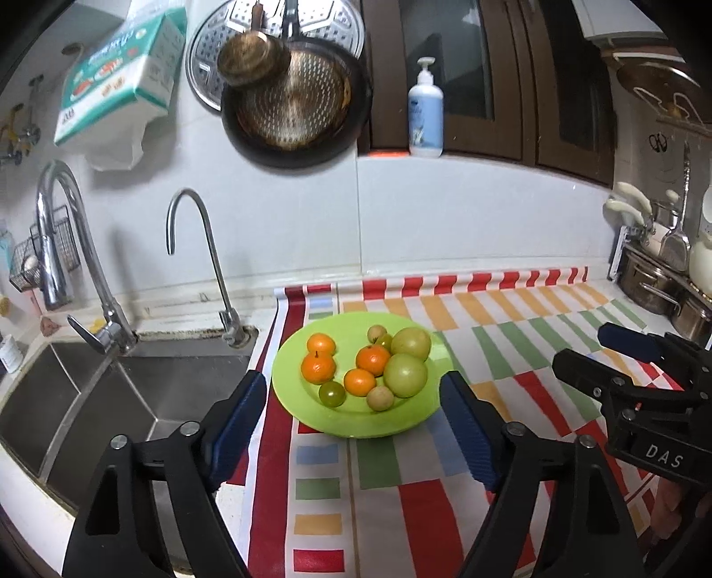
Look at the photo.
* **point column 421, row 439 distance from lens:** 24.4 centimetres
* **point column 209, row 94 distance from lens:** 29.5 centimetres
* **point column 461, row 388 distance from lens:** 9.6 centimetres
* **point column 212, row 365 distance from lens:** 38.5 centimetres
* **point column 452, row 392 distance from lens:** 9.9 centimetres
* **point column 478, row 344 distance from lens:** 36.6 centimetres
